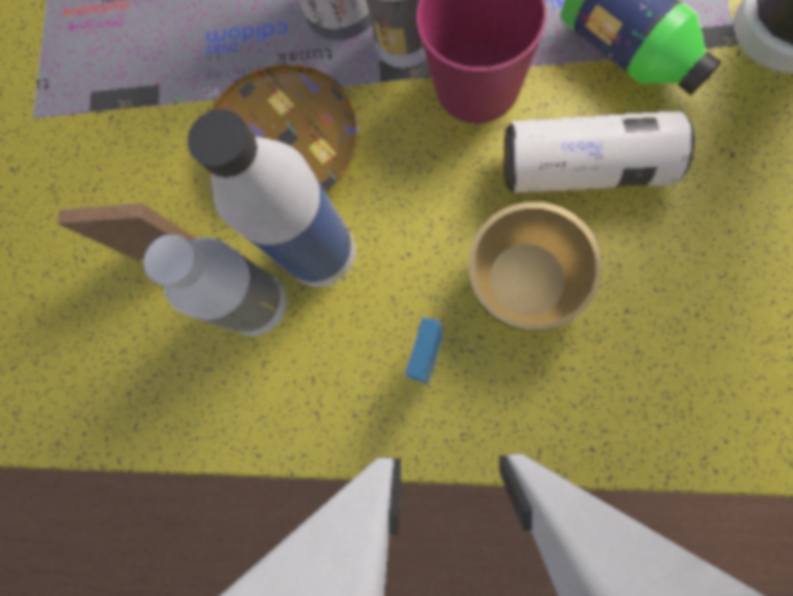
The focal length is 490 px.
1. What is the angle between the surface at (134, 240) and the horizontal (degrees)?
90°
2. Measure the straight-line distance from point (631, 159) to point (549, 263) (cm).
9.5 cm
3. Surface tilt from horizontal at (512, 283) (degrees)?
0°
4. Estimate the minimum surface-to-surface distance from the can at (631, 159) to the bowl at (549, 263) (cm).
2.1 cm
